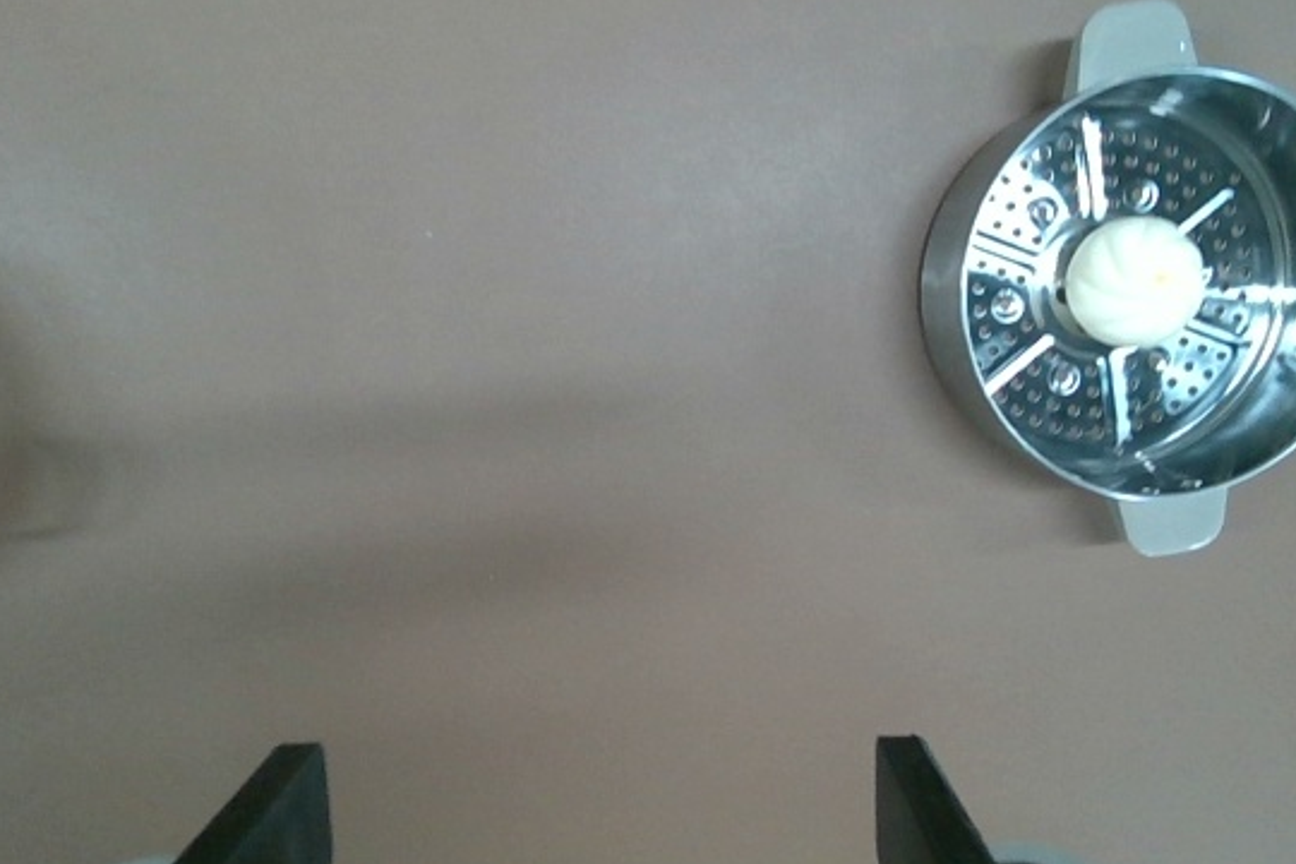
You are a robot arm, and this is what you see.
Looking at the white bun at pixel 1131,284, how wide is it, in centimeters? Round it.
8cm
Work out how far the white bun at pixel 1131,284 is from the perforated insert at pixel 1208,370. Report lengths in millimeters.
104mm
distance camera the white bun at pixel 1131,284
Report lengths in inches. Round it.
21in
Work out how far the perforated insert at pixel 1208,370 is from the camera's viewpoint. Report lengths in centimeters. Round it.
58cm
